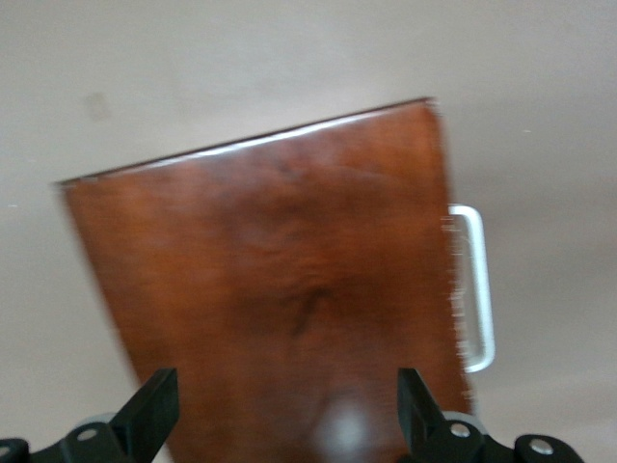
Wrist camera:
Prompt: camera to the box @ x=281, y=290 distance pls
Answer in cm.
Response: approx. 27.4 centimeters

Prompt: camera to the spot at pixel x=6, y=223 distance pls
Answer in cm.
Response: approx. 46.8 centimeters

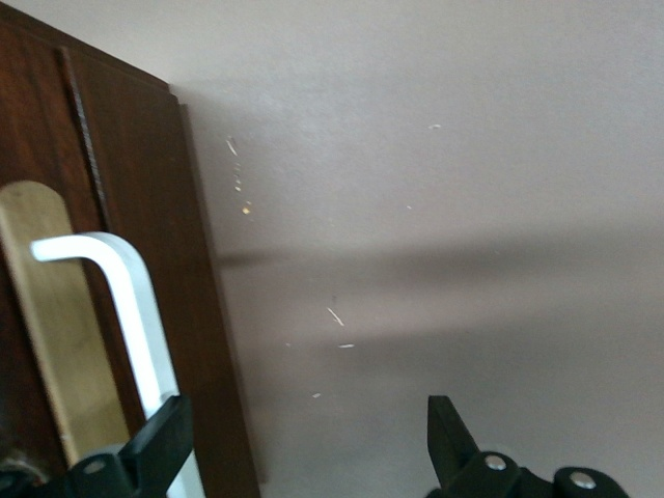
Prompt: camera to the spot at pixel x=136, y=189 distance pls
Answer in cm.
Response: approx. 20.3 centimeters

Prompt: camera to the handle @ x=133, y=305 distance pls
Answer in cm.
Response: approx. 14.1 centimeters

